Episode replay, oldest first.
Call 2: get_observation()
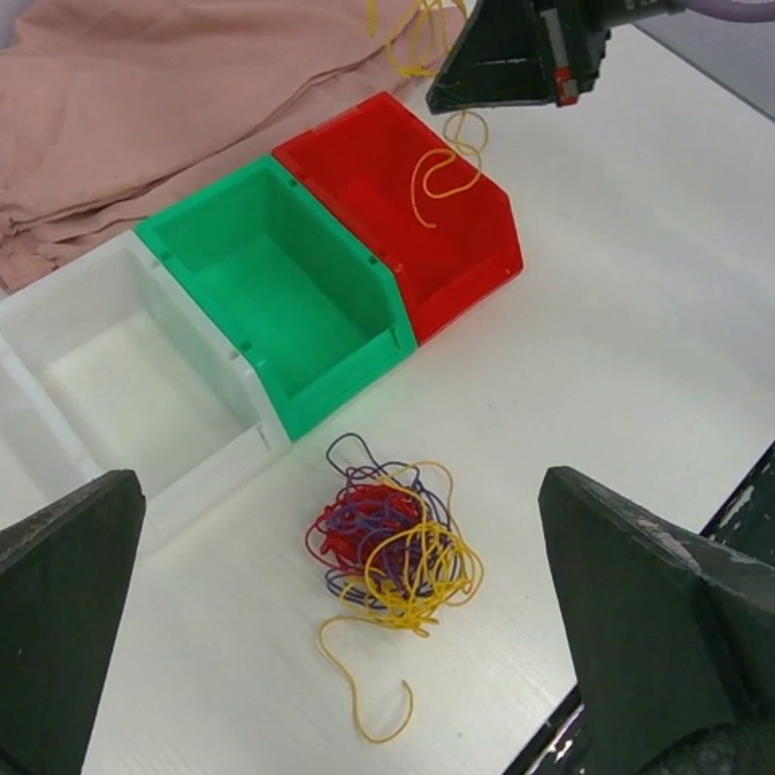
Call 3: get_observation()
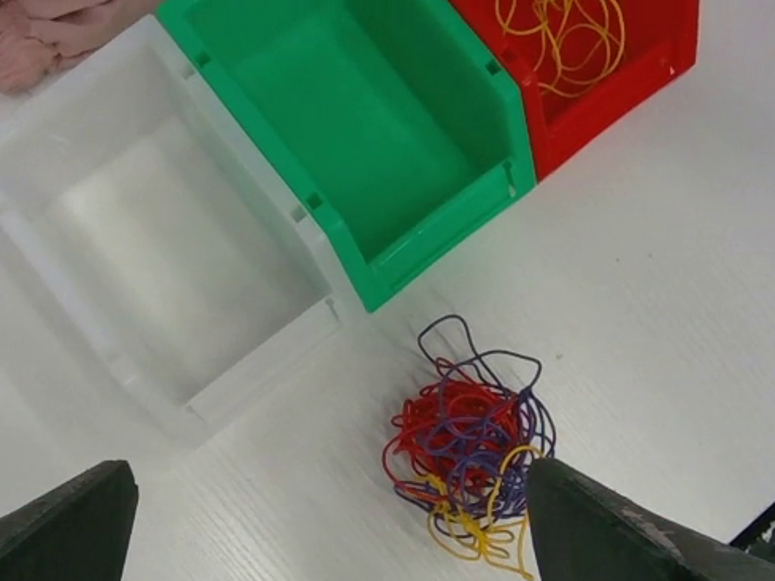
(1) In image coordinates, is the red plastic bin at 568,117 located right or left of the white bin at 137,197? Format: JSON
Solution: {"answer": "right"}
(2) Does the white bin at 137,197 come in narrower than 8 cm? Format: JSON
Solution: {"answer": false}
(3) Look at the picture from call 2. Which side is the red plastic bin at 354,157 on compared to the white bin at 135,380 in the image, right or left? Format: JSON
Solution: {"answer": "right"}
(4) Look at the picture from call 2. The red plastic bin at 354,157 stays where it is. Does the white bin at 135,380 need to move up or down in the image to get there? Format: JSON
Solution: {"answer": "up"}
